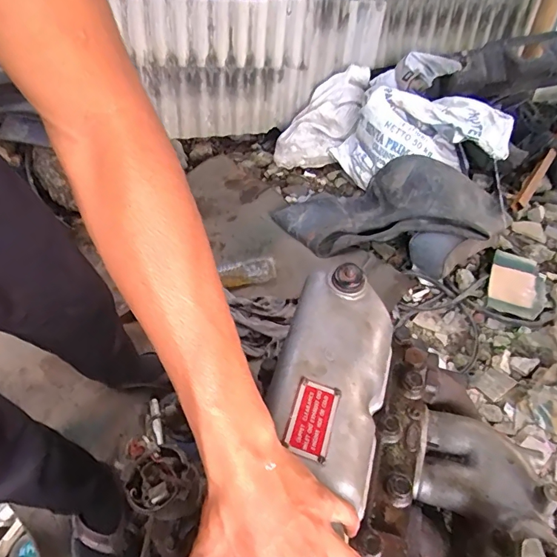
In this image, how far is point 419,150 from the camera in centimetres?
144.2

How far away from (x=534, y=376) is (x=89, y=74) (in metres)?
1.23

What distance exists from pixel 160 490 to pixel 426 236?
1112 mm

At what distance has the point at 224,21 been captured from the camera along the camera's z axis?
1.56 m

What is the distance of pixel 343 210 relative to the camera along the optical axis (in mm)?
1553

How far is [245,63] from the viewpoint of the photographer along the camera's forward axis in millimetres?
1662

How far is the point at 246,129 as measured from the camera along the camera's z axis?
1842mm

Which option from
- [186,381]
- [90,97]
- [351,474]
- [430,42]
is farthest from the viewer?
[430,42]

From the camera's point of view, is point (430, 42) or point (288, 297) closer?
point (288, 297)

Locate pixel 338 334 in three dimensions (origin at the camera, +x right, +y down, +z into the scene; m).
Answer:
(0.058, 0.054, 0.428)

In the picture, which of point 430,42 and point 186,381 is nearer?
point 186,381

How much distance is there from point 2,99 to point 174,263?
1555 mm

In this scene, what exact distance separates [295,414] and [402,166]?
121.0 cm

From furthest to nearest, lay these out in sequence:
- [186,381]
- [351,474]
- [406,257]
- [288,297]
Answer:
[406,257] > [288,297] > [351,474] > [186,381]

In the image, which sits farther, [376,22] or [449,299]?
[376,22]

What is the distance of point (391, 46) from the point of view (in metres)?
1.82

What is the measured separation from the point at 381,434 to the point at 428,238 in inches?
39.52

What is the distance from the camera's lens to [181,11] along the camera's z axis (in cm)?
151.0

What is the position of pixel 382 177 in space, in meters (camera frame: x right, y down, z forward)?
(0.350, -0.339, 1.493)

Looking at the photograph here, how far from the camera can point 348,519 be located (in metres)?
0.34

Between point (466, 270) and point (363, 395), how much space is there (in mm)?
1091

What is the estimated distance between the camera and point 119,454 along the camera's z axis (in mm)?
1026

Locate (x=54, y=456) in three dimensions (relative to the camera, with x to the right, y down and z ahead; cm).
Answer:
(-36.6, 29.0, 70.8)
